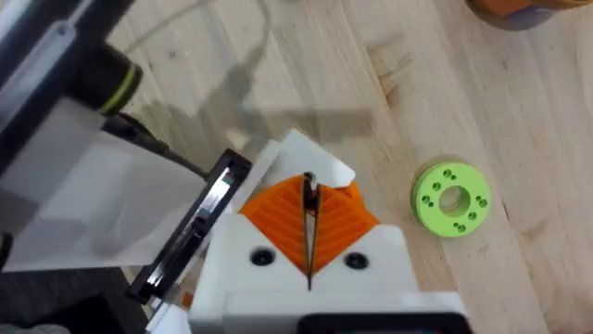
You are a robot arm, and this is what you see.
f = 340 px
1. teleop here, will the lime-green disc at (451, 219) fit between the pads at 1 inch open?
no
